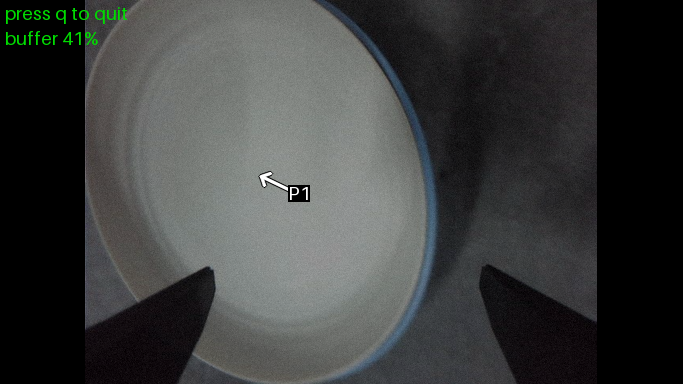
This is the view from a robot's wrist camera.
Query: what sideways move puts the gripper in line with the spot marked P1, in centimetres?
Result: That's 5.0 cm left.
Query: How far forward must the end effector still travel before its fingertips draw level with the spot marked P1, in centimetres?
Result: Still 9.0 cm.
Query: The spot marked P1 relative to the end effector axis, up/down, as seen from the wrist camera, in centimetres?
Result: Looks like 0.6 cm up.
